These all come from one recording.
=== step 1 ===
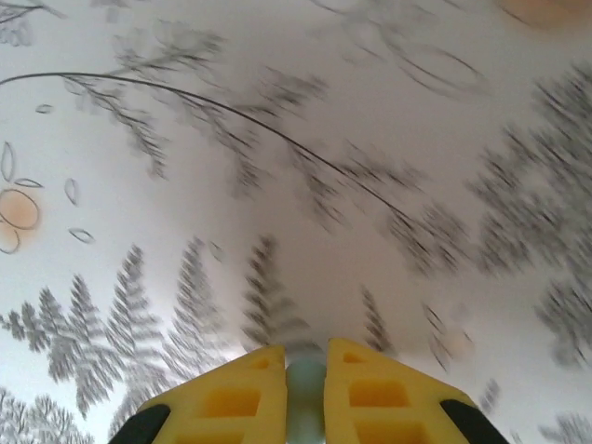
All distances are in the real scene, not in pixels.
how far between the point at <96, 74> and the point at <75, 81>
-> 6mm
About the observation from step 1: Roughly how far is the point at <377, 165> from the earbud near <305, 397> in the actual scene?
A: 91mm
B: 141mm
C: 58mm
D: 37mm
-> C
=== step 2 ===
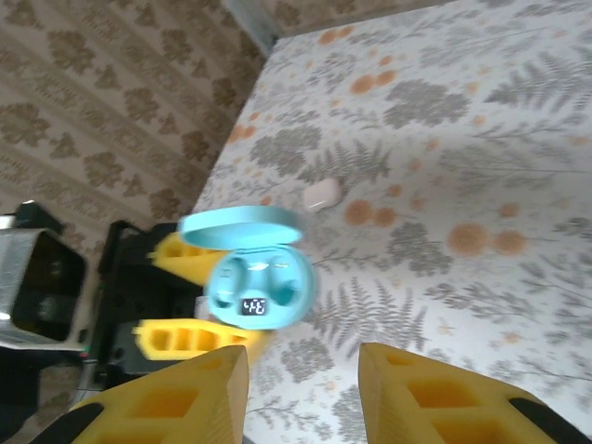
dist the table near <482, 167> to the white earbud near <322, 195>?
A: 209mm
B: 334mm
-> A
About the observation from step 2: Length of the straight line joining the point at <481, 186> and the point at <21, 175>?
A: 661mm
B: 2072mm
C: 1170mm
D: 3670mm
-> A
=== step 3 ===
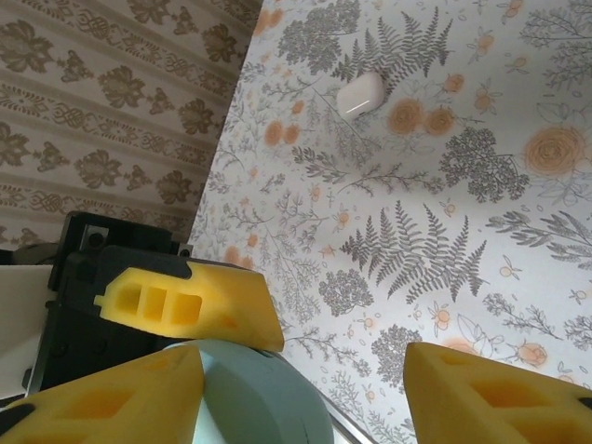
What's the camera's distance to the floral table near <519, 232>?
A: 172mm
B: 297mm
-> B
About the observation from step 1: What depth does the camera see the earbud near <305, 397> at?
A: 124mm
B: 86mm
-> B
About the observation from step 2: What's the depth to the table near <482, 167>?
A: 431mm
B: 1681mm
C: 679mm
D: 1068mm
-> A
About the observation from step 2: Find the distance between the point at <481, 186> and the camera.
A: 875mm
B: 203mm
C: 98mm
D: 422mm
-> D
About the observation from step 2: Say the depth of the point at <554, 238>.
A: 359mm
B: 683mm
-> A
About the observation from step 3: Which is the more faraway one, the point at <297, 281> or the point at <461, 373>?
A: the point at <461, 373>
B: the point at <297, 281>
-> B
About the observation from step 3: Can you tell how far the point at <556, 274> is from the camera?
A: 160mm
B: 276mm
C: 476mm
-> B
